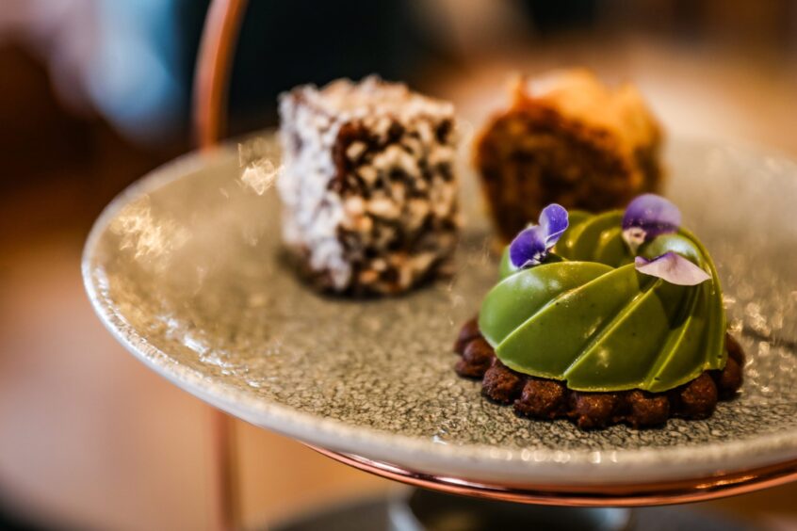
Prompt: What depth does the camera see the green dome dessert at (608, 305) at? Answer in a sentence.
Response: The distance from the camera to the green dome dessert at (608, 305) is 9.3 inches.

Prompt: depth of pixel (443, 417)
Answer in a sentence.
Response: In camera coordinates, pixel (443, 417) has a depth of 9.5 inches.

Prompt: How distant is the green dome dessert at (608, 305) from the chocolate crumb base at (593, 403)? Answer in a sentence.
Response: The green dome dessert at (608, 305) lies at a distance from the chocolate crumb base at (593, 403) of about 0.7 inches.

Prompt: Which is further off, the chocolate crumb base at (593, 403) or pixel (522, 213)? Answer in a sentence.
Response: Of the chocolate crumb base at (593, 403) and pixel (522, 213), the one sitting further away is pixel (522, 213).

